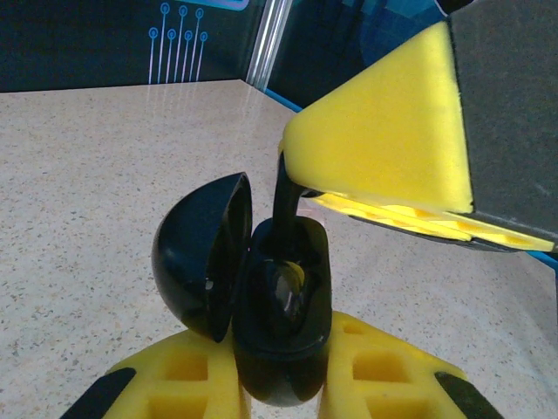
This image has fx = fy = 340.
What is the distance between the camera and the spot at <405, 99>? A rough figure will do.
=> Approximately 62 millimeters.
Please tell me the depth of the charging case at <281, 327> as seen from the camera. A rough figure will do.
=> Roughly 61 millimeters from the viewpoint.
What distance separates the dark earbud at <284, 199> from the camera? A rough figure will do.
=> I'd say 83 millimeters.
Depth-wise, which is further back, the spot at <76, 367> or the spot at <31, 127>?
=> The spot at <31, 127> is further.
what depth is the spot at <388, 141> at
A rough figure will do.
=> About 64 millimeters.
